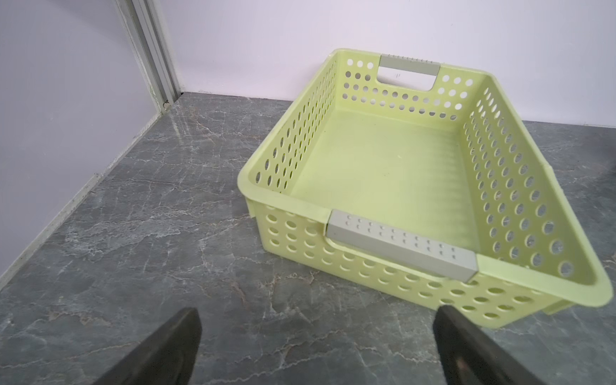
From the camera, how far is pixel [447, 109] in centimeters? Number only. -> 33.1
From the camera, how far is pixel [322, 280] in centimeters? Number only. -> 20.0
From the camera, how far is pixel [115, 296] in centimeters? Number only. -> 18.8
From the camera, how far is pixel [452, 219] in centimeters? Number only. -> 24.3
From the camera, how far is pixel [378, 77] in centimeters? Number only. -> 34.5
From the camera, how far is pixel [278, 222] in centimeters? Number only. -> 17.0
